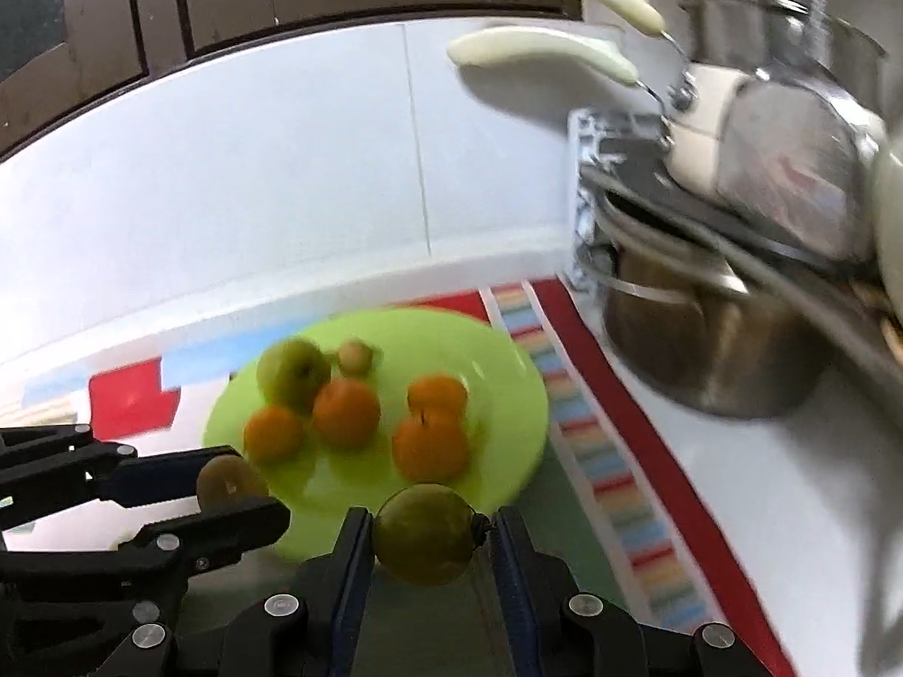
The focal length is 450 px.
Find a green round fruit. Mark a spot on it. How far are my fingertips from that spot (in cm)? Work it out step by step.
Where the fingertips would meet: pixel (436, 520), depth: about 12.9 cm
Green round fruit: pixel (424, 535), depth: about 10.8 cm
Forward = object depth - fingertip depth = 10.8 - 12.9 = -2.1 cm
Right of the fingertips: about -0.3 cm
Down from the fingertips: about -0.2 cm
Straight-line distance = sqrt(forward^2 + right^2 + down^2) = sqrt((-2.1)^2 + (-0.3)^2 + (-0.2)^2) = 2.1 cm
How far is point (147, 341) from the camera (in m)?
0.345
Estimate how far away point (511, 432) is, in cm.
25.5
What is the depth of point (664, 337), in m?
0.259
